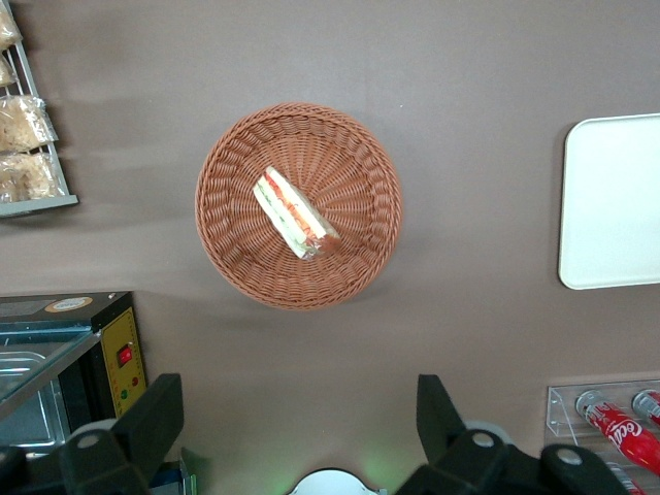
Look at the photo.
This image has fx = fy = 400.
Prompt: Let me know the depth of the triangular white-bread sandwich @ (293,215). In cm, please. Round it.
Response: ~52 cm

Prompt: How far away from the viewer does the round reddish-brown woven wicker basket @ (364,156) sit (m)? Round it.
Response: ~0.57 m

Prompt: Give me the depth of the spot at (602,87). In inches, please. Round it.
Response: ~23 in

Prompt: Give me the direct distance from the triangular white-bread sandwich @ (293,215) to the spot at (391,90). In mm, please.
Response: ~241 mm

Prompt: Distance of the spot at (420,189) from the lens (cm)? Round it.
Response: ~62 cm

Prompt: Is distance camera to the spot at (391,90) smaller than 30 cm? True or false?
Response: false

